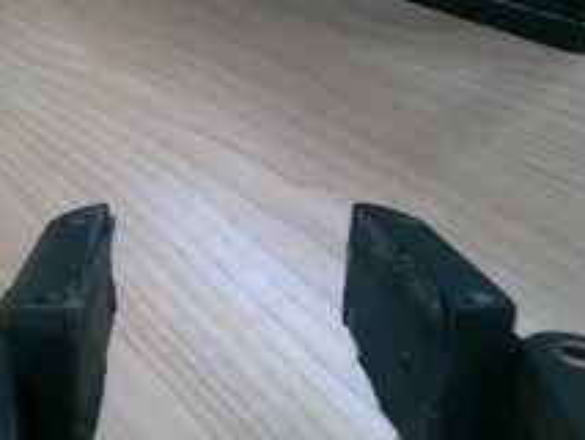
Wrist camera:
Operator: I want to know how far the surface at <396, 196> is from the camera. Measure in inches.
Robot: 8.3 in
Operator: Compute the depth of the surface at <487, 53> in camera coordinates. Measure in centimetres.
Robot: 24.0 cm
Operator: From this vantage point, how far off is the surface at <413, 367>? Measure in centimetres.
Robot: 8.3 cm
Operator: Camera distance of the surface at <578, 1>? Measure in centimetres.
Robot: 22.4 cm
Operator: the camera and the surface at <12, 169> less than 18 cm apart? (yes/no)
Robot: No
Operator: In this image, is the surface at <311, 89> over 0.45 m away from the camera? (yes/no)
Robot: No
